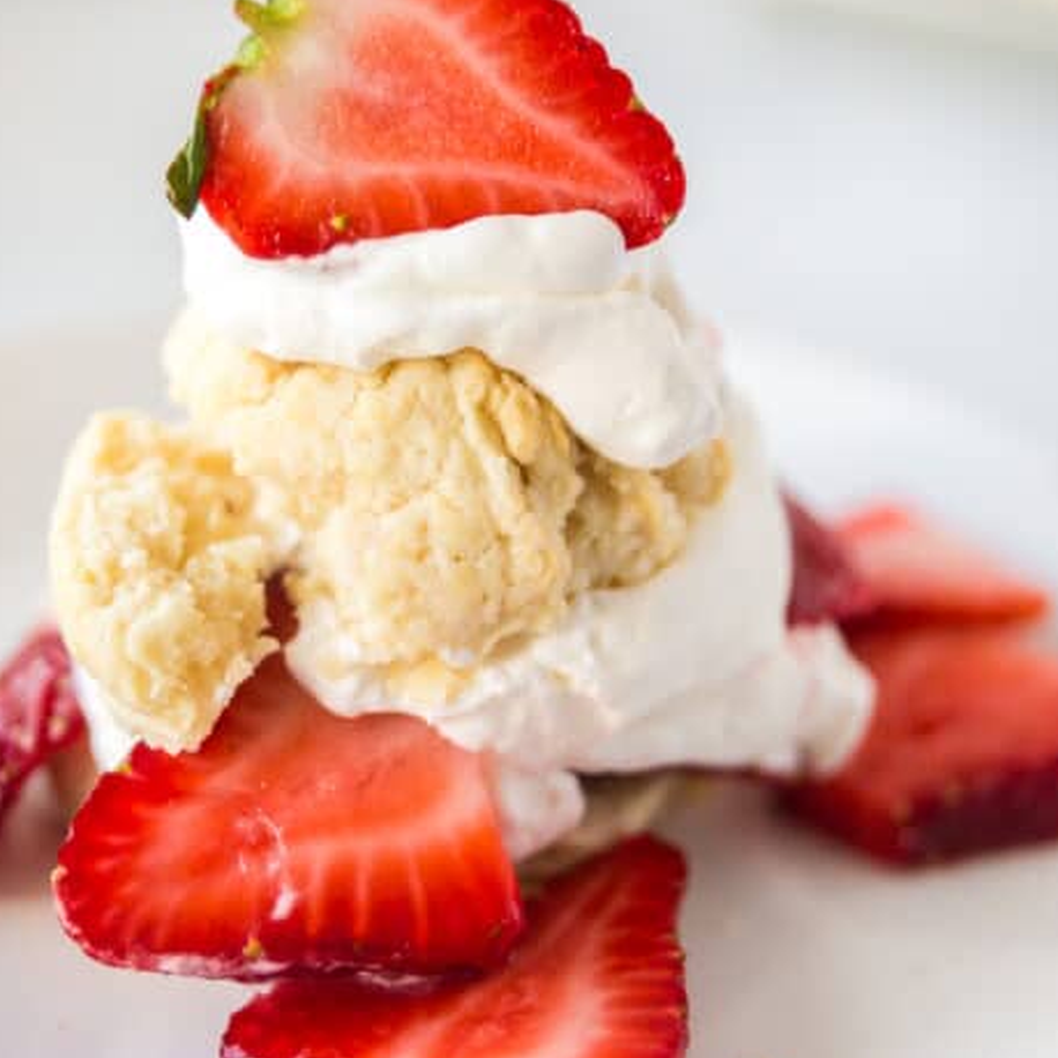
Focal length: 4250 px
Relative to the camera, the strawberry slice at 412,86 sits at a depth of 387 millimeters.
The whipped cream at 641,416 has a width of 69 millimeters.
